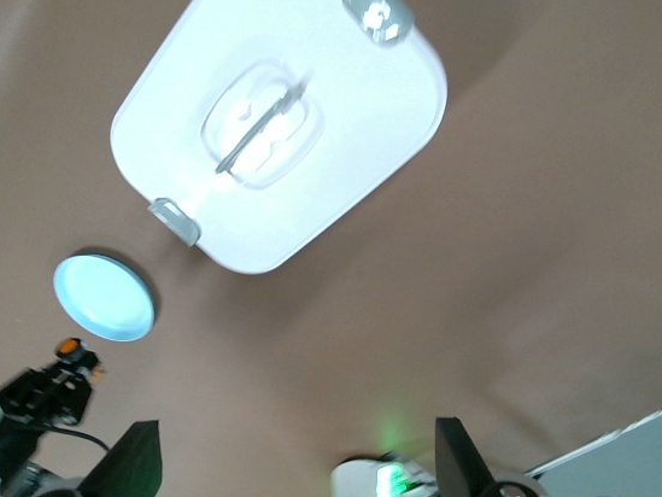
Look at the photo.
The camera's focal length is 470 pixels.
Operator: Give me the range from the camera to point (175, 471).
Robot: 108.7 centimetres.
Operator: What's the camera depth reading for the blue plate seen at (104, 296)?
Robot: 83.0 centimetres.
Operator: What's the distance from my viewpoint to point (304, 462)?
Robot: 97.6 centimetres.
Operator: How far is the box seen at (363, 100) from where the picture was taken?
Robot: 43.5 centimetres.
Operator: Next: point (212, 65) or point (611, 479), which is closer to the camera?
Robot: Point (212, 65).
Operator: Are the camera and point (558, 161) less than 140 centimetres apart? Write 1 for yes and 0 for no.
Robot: 1
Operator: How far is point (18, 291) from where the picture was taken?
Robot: 87.3 centimetres.
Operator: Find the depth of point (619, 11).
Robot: 49.0 centimetres.
